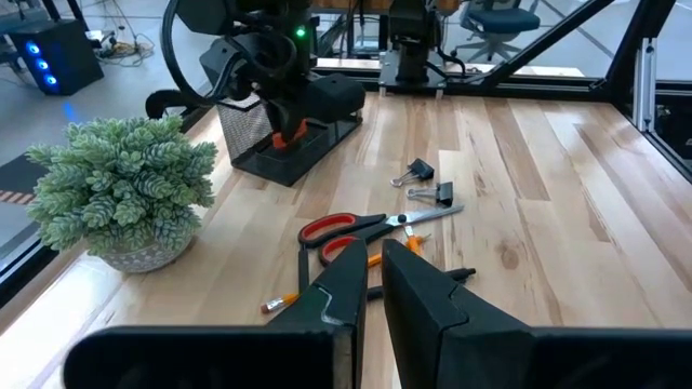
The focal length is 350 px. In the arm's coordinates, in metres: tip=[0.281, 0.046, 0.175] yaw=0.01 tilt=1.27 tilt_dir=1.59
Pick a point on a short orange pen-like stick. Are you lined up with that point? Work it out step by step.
Short orange pen-like stick: at (283, 138)
Where the gripper would land, going straight down: below the picture
Error right in the picture ≈ -0.103 m
Error up in the picture ≈ 0.354 m
Picture right, in the arm's axes = (cos(yaw), sin(yaw)) = (cos(0.01), sin(0.01)) = (1.000, 0.010)
Picture up, in the arm's axes = (-sin(yaw), cos(yaw)) = (-0.010, 1.000)
Move = error right * picture right + error up * picture up = -0.103 * (1.000, 0.010) + 0.354 * (-0.010, 1.000) = (-0.107, 0.353) m
Goal = tip + move = (0.281, 0.046) + (-0.107, 0.353) = (0.174, 0.399) m
Length of the move = sqrt((-0.107)^2 + 0.353^2) = 0.369 m
Lined up (within 0.02 m)? 0.369 >= 0.02, so no
